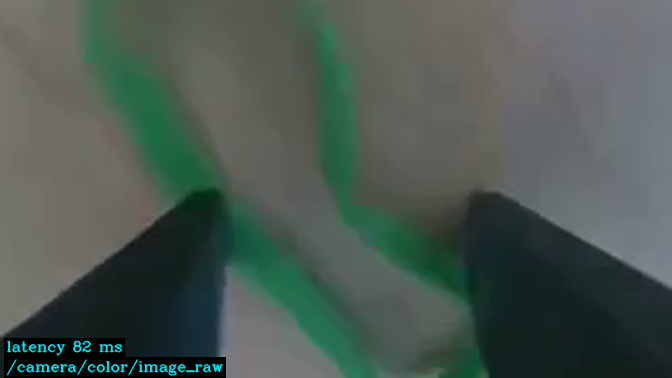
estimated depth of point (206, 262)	0.095 meters
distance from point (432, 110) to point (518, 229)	0.018 meters
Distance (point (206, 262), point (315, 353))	0.026 meters
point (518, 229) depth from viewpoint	0.095 meters
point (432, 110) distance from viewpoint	0.102 meters
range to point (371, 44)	0.099 meters
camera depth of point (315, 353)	0.113 meters
